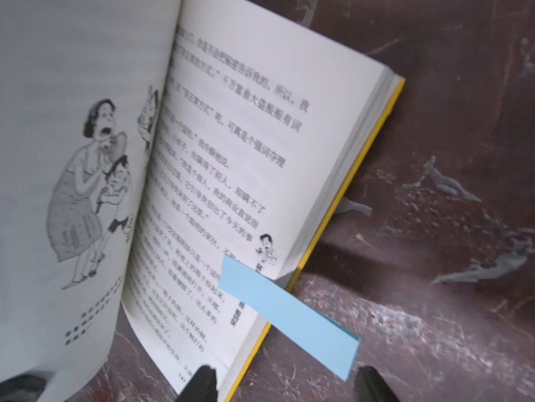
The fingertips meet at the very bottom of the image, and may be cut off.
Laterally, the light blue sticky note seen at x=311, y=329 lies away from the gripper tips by 1.1 cm right.
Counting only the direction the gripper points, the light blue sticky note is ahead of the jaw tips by 2.8 cm.
